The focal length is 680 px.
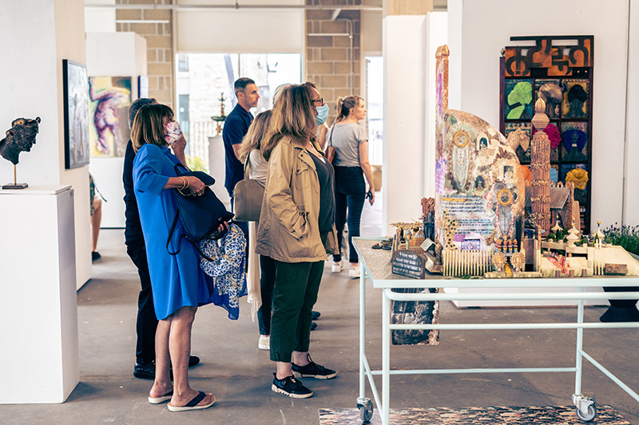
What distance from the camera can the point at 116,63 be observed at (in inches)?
355

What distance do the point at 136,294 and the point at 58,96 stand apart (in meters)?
1.74

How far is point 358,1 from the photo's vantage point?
43.9ft

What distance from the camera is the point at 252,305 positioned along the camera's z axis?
411 centimetres

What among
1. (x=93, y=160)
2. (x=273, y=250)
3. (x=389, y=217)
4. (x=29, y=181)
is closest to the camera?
(x=273, y=250)

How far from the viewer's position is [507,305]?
5199 mm

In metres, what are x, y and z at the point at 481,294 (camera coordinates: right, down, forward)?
(0.62, 0.32, 2.60)

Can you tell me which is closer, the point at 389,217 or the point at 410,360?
the point at 410,360

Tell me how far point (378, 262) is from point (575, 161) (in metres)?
2.75

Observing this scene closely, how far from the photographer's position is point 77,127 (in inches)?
228

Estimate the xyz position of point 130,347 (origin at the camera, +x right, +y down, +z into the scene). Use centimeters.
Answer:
(-121, 86, 433)

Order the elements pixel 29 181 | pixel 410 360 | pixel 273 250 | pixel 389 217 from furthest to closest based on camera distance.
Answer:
pixel 389 217, pixel 29 181, pixel 410 360, pixel 273 250

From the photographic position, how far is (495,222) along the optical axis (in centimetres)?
275

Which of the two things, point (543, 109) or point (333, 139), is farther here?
point (333, 139)

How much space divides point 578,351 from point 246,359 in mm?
1884

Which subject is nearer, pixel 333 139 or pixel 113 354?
pixel 113 354

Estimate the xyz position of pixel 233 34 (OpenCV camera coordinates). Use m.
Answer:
(-1.69, -3.51, 13.34)

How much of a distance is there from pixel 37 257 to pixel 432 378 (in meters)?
2.17

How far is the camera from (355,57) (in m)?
13.6

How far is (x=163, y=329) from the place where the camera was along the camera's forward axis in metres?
3.25

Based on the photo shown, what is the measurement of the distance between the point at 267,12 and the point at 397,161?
733 centimetres

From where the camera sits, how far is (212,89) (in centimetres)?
1391

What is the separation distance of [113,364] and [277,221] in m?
1.53
